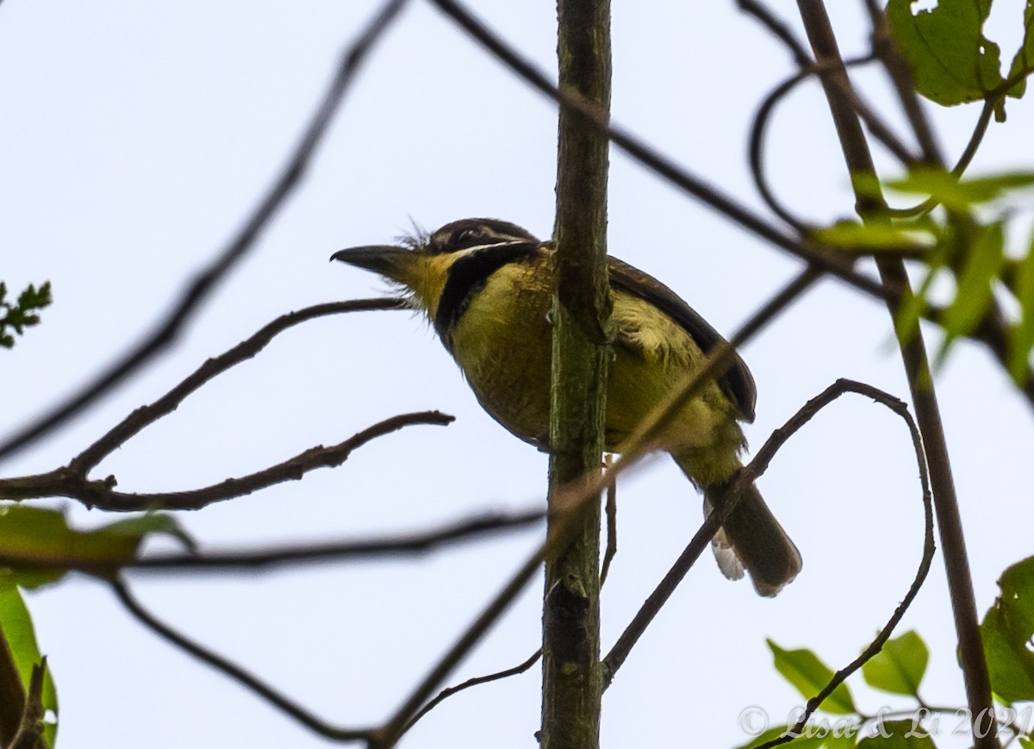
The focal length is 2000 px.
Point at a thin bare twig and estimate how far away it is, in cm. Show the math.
Pixel: (725, 510)
Edges: (607, 671), (917, 429)
Apparent size = √((917 - 607)² + (671 - 429)²) = 393 px
Real size ≈ 10.0 cm
Distance = focal length · real size / apparent size = 2000 · 10.0 / 393 = 50.9 cm
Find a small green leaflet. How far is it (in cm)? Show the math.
Pixel: (812, 677)
Edges: (766, 640), (856, 712)
Apparent size = √((856 - 766)² + (712 - 640)²) = 115 px
Real size ≈ 2.8 cm
Distance = focal length · real size / apparent size = 2000 · 2.8 / 115 = 48.7 cm
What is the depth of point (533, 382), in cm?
63.5
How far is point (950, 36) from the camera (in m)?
0.41
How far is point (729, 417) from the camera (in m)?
0.68
